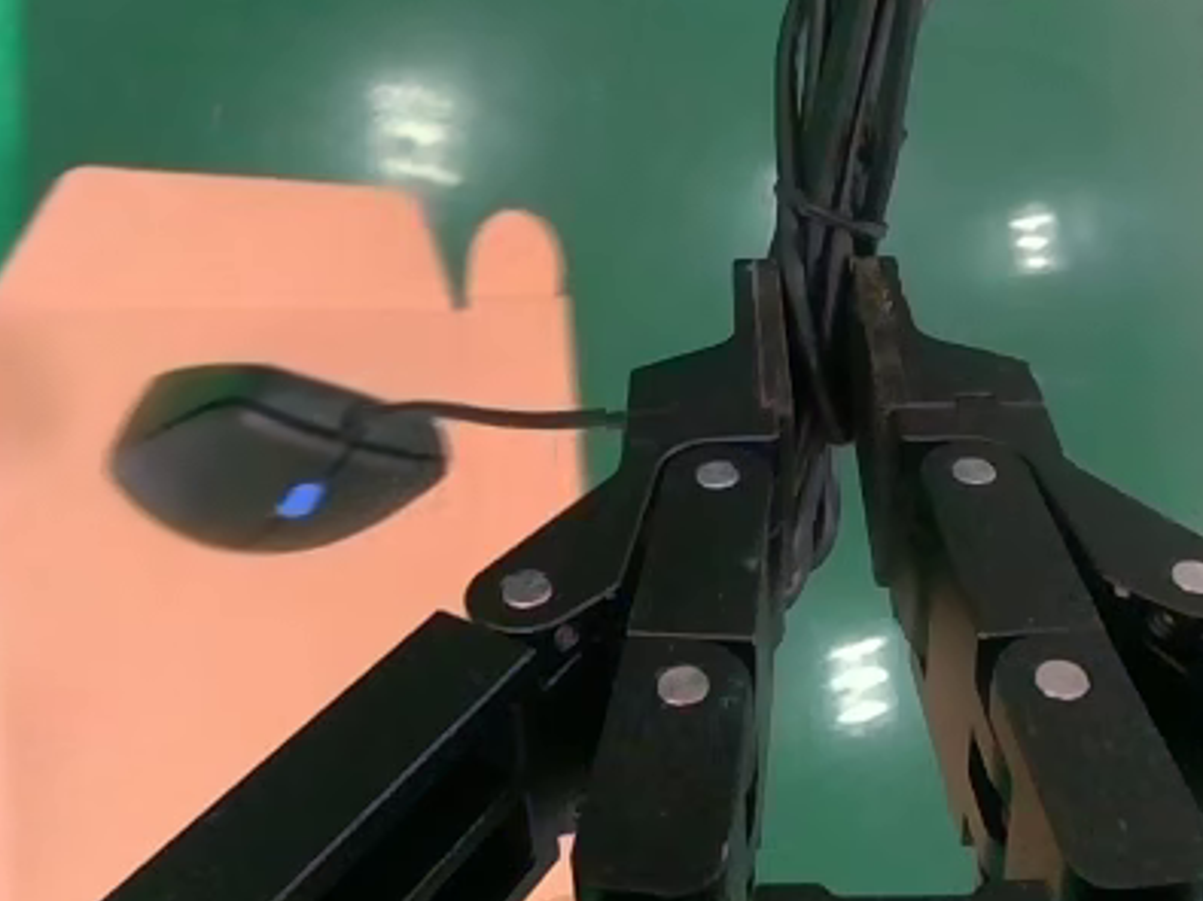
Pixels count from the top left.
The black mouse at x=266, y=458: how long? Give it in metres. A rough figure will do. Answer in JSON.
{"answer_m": 0.11}
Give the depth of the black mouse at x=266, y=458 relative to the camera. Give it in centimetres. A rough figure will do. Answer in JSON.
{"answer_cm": 43}
